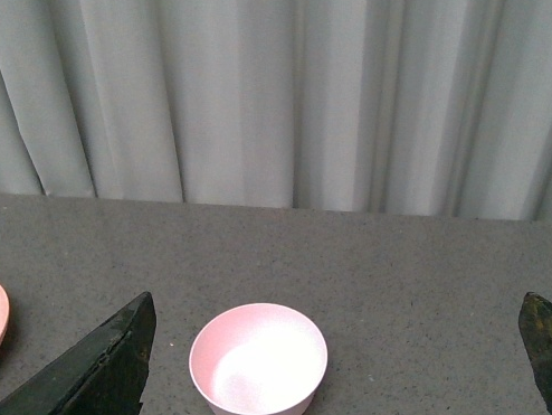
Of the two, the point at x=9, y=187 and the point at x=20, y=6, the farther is the point at x=9, y=187.
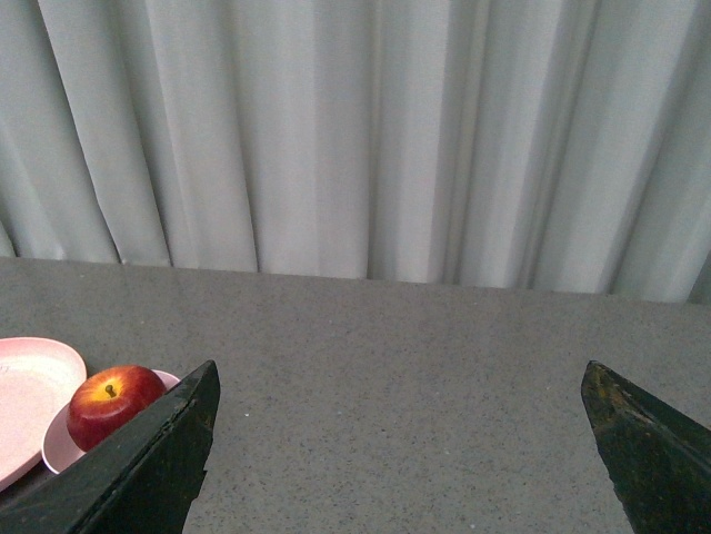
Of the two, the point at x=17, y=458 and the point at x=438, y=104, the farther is the point at x=438, y=104.
